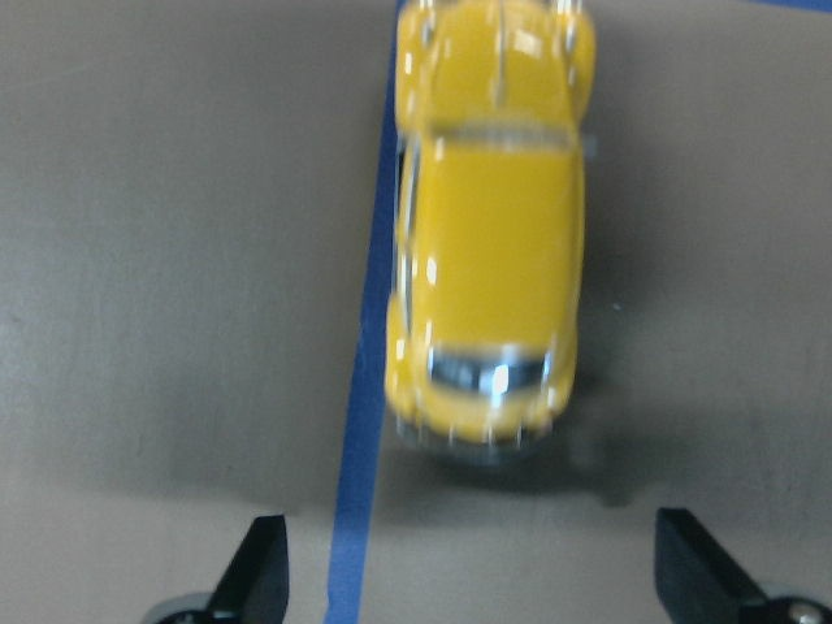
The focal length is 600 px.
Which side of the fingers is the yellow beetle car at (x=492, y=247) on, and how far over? right 4 millimeters
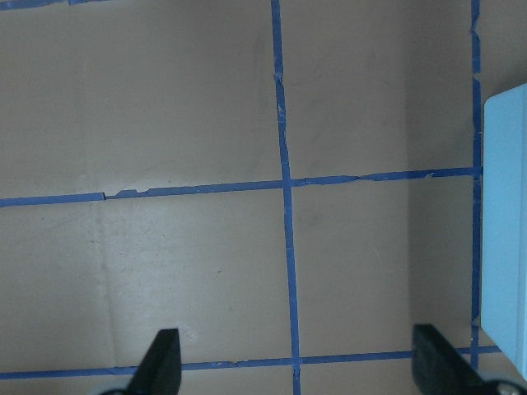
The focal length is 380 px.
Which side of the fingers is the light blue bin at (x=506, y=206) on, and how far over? right 260 millimeters
